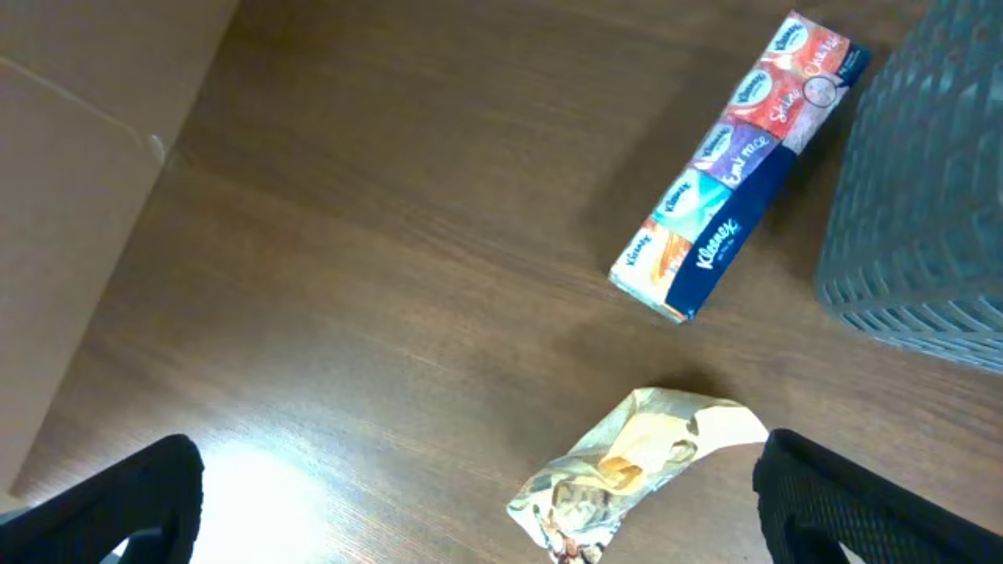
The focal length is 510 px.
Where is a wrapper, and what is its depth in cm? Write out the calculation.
Pixel: (666, 425)
Edge pixels: (532, 537), (721, 399)
Apparent size = sqrt((721 - 532)^2 + (537 - 399)^2) = 234 px
Real size: about 17.4 cm
Distance from the camera = focal length * real size / apparent size = 510 * 17.4 / 234 = 37.9 cm
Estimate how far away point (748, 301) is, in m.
0.437
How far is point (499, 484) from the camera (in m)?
0.442
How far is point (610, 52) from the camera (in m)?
0.500
